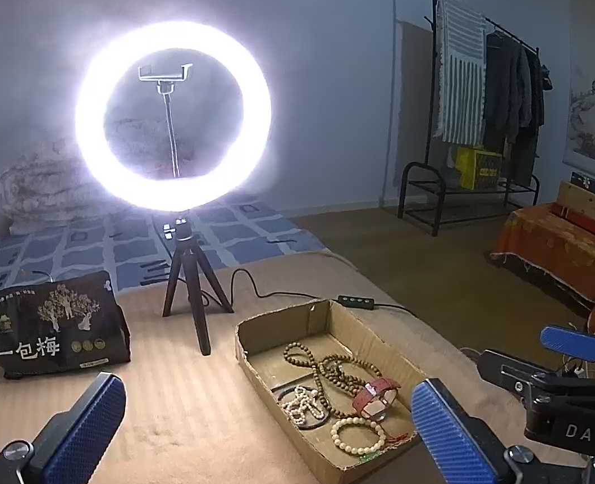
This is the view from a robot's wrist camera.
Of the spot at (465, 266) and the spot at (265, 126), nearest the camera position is the spot at (265, 126).
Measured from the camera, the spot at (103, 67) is 0.3 m away.
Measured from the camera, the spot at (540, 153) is 2.5 m away.
